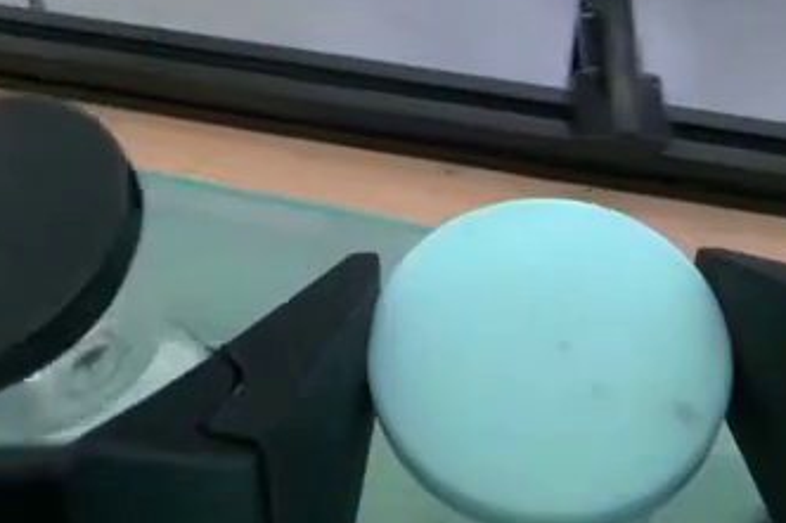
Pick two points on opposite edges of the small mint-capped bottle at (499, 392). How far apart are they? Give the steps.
Real size ≈ 4.2 cm
Endpoints: (372, 392), (730, 392)
Apparent size = 730 − 372 = 358 px
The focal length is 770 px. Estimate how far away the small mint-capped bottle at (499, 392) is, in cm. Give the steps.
Distance from the camera = focal length × real size / apparent size = 770 × 4.2 / 358 = 9.0 cm
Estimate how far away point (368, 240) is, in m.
0.218
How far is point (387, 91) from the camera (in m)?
0.229
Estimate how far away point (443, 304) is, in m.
0.096
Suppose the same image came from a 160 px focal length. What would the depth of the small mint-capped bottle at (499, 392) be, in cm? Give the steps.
Distance from the camera = focal length × real size / apparent size = 160 × 4.2 / 358 = 1.9 cm
